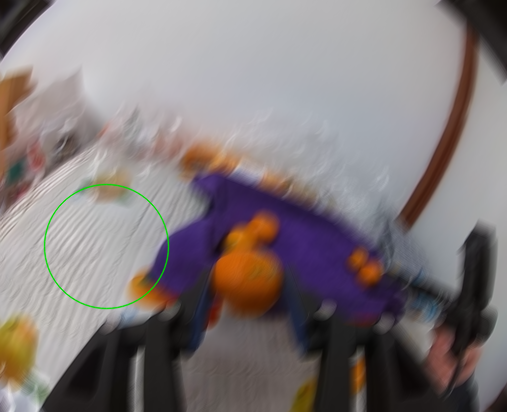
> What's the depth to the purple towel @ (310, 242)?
331 millimeters.
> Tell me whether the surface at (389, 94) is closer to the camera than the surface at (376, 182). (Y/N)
N.
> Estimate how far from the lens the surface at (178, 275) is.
158 millimeters.
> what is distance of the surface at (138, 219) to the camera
209 millimeters.
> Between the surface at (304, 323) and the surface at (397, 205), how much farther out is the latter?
578 millimeters.
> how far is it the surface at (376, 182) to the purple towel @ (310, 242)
190 millimeters.
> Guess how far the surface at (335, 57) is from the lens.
391 millimeters.
